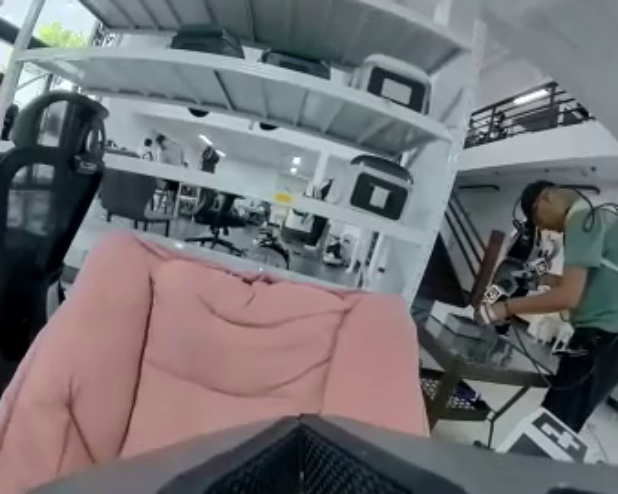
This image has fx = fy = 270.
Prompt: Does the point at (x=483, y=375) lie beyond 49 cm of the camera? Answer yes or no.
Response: yes

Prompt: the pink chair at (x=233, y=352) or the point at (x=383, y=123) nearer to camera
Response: the pink chair at (x=233, y=352)

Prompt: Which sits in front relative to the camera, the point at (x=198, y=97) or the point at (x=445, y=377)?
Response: the point at (x=445, y=377)

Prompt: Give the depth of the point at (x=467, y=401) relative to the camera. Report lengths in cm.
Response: ~112.3 cm

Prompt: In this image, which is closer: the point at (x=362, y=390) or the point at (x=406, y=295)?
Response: the point at (x=362, y=390)

